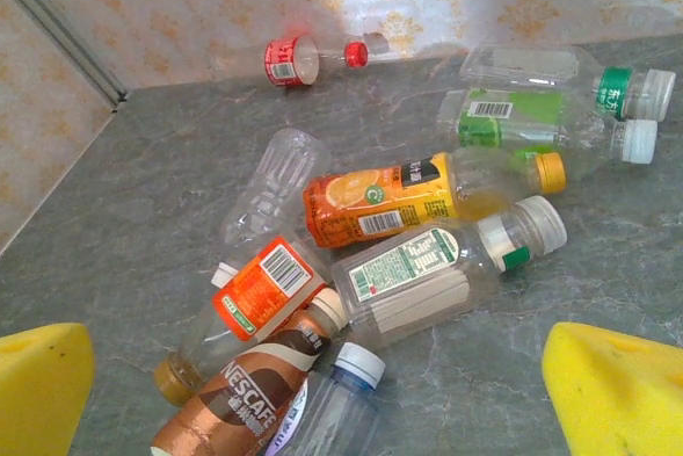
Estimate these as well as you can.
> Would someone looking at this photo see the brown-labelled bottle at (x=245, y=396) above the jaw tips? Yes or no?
no
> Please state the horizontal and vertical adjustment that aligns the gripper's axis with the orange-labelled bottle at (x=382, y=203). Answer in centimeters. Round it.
5 cm right, 11 cm down
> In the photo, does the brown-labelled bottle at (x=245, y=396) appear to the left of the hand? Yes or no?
yes
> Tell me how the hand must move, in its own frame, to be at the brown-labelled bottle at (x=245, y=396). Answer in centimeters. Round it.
5 cm left, 19 cm down, 14 cm forward
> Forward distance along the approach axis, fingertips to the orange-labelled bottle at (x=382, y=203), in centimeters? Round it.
25 cm
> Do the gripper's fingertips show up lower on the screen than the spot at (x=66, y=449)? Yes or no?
no
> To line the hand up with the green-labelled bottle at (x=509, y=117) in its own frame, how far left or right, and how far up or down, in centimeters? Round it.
15 cm right, 5 cm down
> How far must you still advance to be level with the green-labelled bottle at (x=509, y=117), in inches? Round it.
11 in
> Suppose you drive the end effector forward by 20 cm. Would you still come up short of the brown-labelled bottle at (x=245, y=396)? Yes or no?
no
